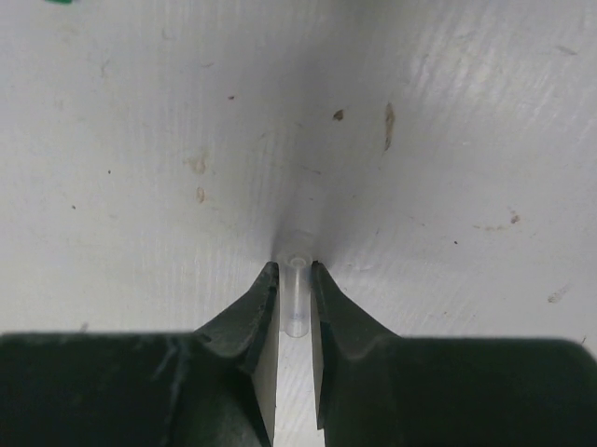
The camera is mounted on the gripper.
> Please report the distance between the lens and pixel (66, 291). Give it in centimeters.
About 18.0 centimeters
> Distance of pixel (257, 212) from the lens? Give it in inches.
About 5.5 inches
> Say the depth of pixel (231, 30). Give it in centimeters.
About 10.7 centimeters
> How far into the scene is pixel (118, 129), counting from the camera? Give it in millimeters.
About 129 millimeters
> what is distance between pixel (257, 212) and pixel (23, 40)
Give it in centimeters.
About 9.5 centimeters
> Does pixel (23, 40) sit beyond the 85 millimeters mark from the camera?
Yes
